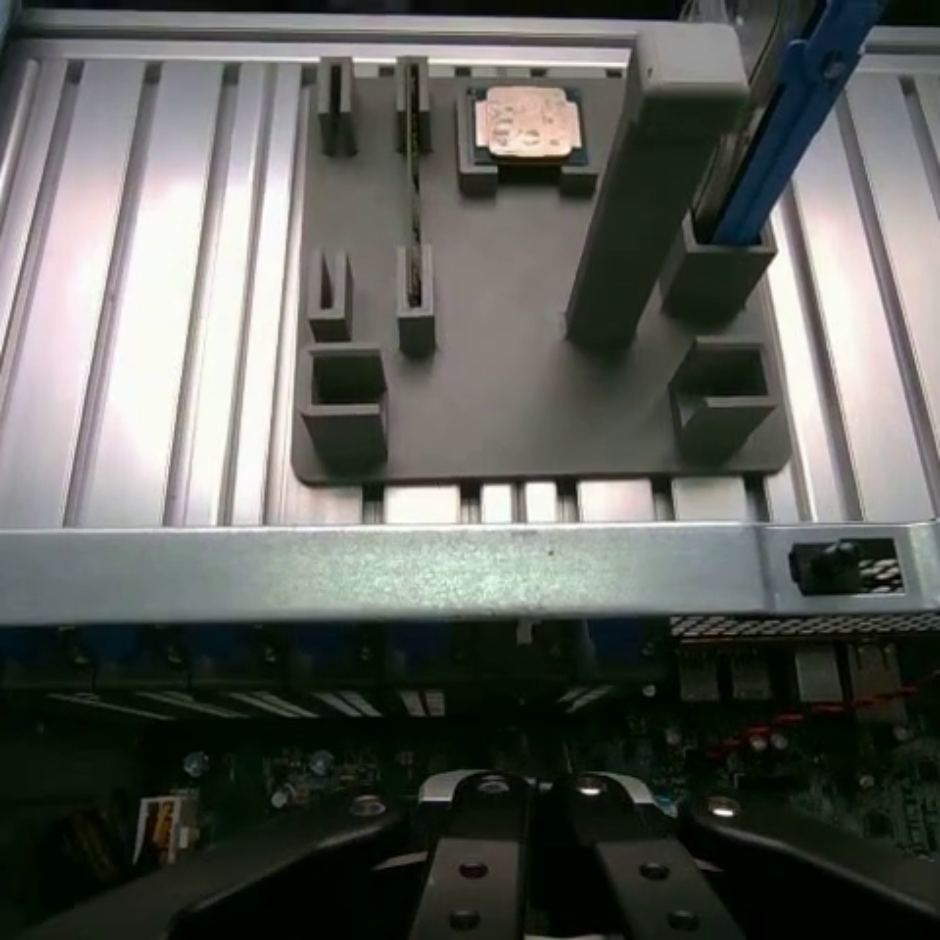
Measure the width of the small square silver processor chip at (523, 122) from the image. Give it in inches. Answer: About 2.0 inches
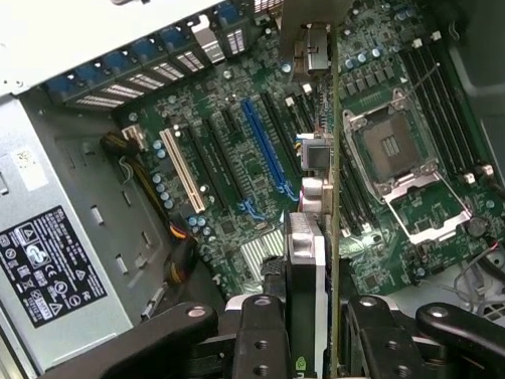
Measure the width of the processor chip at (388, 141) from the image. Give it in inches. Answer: About 1.9 inches
